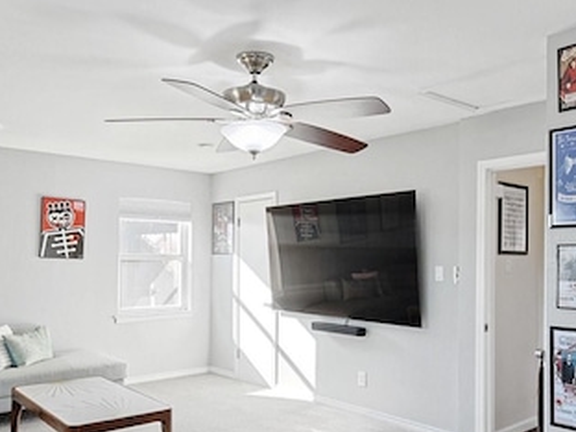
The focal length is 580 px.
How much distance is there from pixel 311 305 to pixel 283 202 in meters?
1.15

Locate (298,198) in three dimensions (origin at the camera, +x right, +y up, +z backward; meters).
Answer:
(0.10, 0.16, -5.72)

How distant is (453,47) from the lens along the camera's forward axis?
114 inches

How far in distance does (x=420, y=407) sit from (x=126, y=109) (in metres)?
3.13

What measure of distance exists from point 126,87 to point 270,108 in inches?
40.9

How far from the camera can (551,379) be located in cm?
263

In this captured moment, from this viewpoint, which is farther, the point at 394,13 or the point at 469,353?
the point at 469,353

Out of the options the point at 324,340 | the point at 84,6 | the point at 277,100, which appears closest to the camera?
the point at 84,6

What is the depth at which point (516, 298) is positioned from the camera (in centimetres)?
449

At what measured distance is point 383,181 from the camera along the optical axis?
16.3 ft

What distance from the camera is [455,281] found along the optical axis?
4.34 meters

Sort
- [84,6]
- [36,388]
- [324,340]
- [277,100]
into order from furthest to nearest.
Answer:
[324,340] → [36,388] → [277,100] → [84,6]

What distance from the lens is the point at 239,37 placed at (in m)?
2.76

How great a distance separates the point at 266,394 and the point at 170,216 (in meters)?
2.28

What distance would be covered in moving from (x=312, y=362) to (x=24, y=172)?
3.27m

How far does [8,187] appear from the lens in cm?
549

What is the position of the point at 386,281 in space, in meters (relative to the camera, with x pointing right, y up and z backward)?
(0.80, -0.54, -4.68)

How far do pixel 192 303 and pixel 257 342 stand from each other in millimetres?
1006

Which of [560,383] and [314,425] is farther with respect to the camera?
[314,425]

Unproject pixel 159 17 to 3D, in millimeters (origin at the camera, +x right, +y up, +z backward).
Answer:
(-538, 827, -2535)

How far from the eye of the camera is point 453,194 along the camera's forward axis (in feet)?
14.4

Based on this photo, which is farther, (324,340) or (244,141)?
(324,340)

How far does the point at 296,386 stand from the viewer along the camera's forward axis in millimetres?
5676
